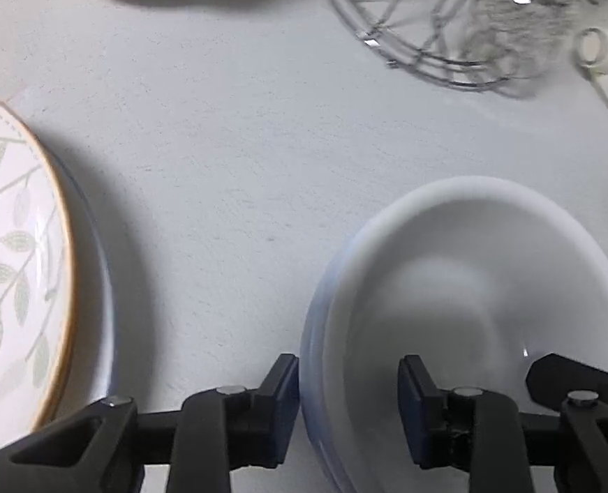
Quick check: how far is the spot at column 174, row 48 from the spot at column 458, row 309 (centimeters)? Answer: roughly 21.2 centimeters
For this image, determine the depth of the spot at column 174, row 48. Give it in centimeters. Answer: roughly 28.3 centimeters
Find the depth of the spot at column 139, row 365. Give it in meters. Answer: roughly 0.214 meters
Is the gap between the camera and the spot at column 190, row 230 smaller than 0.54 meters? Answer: yes
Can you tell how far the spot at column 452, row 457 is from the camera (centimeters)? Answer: roughly 10.4 centimeters
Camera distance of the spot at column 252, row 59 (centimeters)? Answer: roughly 29.6 centimeters
